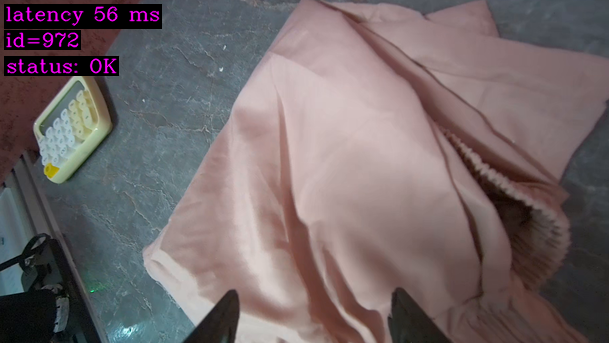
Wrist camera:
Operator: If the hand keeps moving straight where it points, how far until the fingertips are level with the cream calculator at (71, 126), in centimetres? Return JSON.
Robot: {"estimate_cm": 26.5}
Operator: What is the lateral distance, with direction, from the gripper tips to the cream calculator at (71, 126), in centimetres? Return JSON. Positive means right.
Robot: {"right_cm": -34.5}
